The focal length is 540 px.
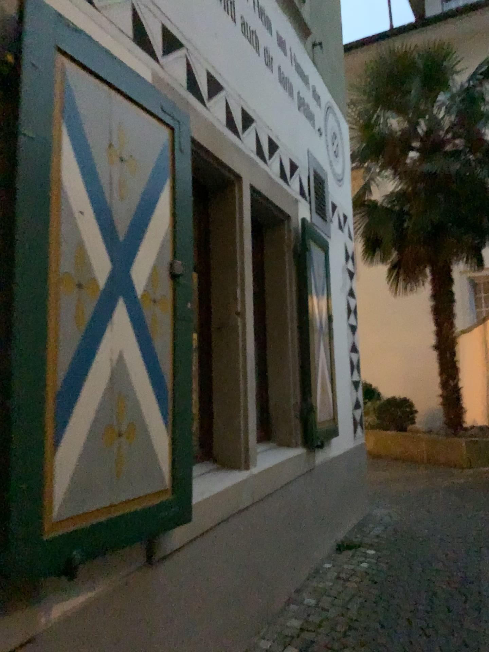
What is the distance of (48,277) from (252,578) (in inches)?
75.7

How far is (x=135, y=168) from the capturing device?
5.90 feet

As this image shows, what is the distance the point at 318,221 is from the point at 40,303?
321 cm

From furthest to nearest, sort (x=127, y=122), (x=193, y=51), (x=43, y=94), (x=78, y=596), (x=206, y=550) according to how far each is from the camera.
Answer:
1. (x=193, y=51)
2. (x=206, y=550)
3. (x=127, y=122)
4. (x=78, y=596)
5. (x=43, y=94)

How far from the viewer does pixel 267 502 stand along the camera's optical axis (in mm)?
2883

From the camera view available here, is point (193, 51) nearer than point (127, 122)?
No

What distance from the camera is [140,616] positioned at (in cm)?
181

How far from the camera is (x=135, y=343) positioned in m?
1.74

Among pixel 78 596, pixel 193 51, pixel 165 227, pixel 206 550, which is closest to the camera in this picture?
pixel 78 596

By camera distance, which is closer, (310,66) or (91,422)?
(91,422)

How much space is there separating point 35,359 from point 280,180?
8.18 feet

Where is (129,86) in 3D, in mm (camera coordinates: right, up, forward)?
(-377, 772, 1807)

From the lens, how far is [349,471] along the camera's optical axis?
4.56m

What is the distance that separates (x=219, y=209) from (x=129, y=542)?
71.0 inches

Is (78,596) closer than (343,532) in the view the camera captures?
Yes

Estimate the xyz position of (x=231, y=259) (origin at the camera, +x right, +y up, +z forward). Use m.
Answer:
(-0.06, 0.31, 2.87)

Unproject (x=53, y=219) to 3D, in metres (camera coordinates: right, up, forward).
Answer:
(-0.51, 0.27, 1.46)

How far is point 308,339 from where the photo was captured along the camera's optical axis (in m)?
3.82

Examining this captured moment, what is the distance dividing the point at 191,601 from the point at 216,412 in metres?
0.94

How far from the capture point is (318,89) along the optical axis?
15.8ft

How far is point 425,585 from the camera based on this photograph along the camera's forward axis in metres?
3.20

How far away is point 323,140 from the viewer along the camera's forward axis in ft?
15.4

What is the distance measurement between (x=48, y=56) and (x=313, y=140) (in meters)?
3.15
